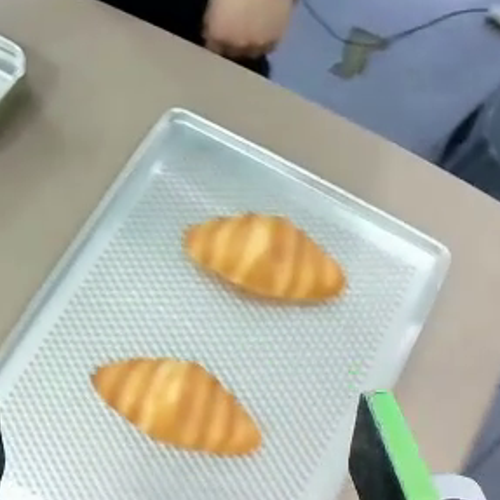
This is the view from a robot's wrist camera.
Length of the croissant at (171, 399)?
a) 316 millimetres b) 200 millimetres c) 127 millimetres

c) 127 millimetres

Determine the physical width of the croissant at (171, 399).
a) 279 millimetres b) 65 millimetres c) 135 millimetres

b) 65 millimetres

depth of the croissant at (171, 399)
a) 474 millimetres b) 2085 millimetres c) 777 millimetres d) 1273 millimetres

a) 474 millimetres

